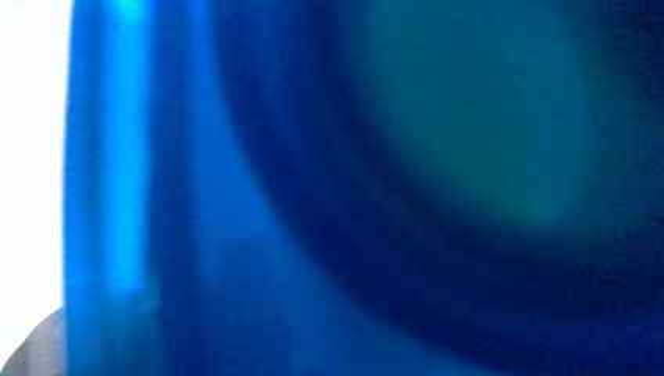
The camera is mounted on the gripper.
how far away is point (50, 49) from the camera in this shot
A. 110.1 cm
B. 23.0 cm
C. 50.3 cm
B
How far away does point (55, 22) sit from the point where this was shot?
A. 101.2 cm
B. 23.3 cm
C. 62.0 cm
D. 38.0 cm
B
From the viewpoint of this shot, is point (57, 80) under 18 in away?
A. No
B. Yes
B
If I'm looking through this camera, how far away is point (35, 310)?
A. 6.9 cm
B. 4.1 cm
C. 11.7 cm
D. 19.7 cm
D
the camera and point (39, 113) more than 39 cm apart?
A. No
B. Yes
A
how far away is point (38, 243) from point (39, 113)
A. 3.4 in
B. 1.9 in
A
